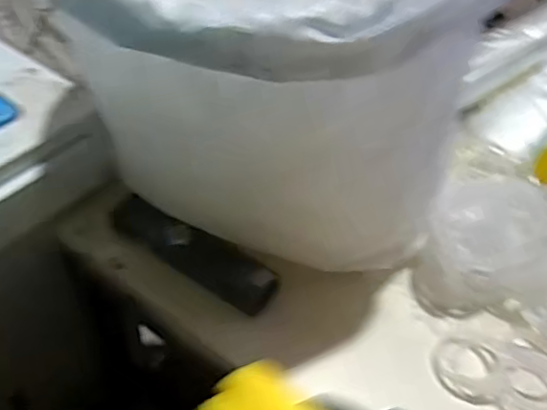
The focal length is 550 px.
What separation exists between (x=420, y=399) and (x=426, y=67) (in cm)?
34.8

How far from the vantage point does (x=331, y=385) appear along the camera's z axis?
0.629 meters

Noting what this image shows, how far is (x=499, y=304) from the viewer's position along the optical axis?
23.97 inches

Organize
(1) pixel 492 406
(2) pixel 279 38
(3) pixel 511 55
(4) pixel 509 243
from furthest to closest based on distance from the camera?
1. (3) pixel 511 55
2. (4) pixel 509 243
3. (1) pixel 492 406
4. (2) pixel 279 38

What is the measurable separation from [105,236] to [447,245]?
36.8cm

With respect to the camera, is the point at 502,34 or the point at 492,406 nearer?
the point at 492,406

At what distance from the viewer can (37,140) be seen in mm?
553

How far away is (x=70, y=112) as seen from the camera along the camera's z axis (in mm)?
585

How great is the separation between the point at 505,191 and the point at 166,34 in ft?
1.313

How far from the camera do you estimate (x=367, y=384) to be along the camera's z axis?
61.1cm

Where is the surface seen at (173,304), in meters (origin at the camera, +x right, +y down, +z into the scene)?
(-0.103, 0.102, 0.567)

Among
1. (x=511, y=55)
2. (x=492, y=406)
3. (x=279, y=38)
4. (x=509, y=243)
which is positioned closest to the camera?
(x=279, y=38)

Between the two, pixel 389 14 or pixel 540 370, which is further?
pixel 540 370

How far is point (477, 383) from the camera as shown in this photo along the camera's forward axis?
0.544 m

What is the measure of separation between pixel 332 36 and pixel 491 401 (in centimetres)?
39.5

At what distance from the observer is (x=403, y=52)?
361mm

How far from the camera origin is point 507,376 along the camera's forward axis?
0.543 metres

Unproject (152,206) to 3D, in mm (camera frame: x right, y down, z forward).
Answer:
(-132, 2, 601)

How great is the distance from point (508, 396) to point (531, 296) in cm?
11.7

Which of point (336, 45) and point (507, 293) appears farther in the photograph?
point (507, 293)

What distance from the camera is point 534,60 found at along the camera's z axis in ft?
2.738

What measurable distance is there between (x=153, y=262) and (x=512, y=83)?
1.929 ft

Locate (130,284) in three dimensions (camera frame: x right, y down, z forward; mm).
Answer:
(-150, 84, 574)
